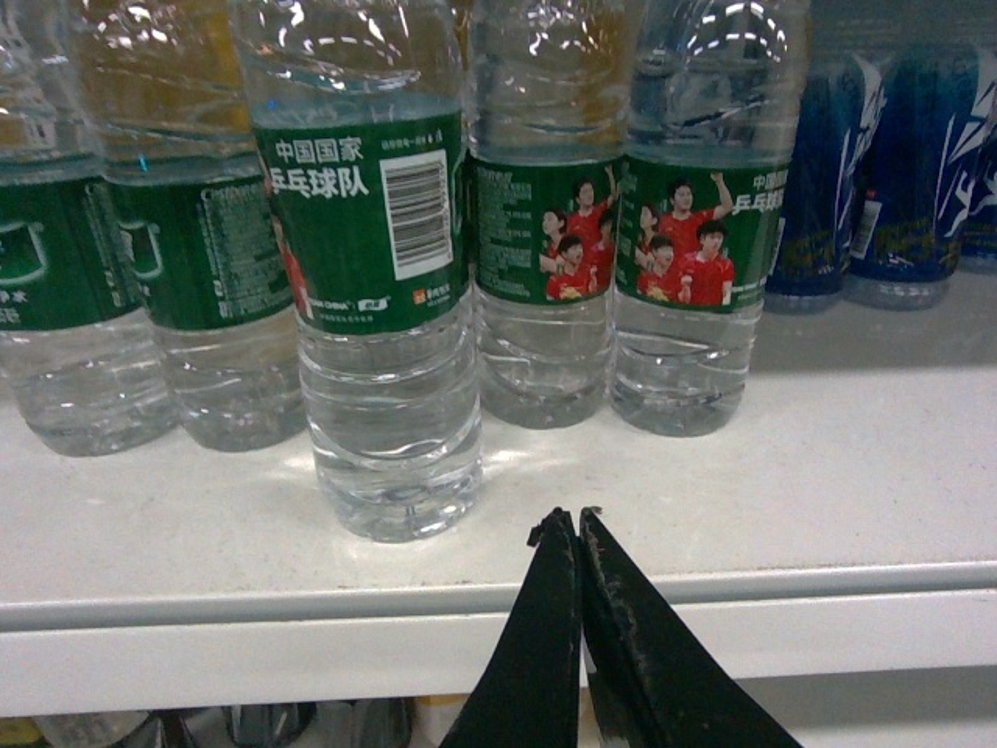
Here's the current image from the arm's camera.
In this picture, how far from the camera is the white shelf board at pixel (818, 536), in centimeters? 22.5 centimeters
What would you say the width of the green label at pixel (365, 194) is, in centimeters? 5.0 centimeters
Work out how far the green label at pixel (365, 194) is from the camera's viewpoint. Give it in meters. 0.156 meters
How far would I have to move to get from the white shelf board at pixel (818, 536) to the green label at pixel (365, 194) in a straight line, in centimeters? 19.5 centimeters
